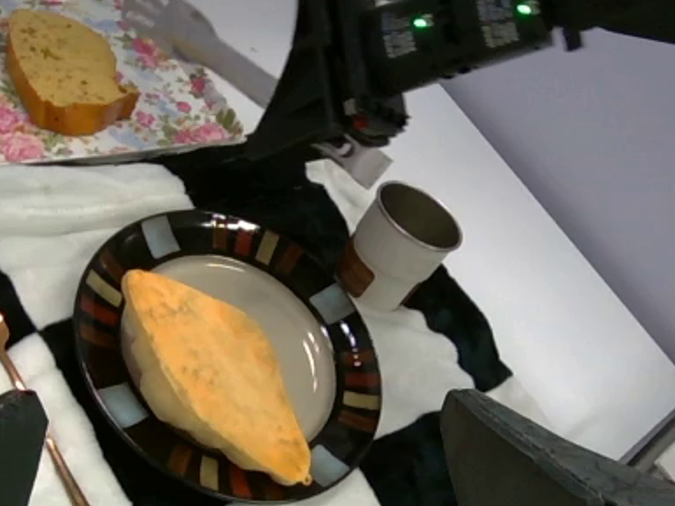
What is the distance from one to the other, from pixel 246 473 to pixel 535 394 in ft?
1.074

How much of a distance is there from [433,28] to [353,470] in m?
0.274

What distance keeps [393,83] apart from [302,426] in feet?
0.748

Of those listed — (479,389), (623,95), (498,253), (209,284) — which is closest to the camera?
(209,284)

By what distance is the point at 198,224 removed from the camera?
1.633 feet

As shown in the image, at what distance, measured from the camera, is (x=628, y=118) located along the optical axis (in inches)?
32.34

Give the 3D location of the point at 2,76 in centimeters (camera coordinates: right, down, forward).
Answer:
(-26.2, -13.9, 52.7)

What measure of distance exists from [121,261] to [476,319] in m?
0.314

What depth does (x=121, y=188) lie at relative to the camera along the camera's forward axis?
484mm

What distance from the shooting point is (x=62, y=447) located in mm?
357

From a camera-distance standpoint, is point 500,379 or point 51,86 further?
point 500,379

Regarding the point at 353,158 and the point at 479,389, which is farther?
the point at 479,389

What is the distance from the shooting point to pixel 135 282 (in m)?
0.390

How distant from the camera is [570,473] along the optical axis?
9.4 cm

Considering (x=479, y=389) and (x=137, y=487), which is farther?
(x=479, y=389)

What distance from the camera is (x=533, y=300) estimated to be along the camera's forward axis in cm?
72.7

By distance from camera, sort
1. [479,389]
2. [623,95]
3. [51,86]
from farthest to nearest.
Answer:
[623,95], [479,389], [51,86]

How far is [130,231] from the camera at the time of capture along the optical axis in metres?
0.456

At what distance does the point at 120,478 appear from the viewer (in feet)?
1.199

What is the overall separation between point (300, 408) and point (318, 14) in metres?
0.252

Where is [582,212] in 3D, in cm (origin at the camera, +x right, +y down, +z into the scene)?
(29.4, -4.6, 87.1)

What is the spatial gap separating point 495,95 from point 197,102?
0.435 meters

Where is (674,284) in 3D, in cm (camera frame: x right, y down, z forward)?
(38.0, 3.8, 81.8)
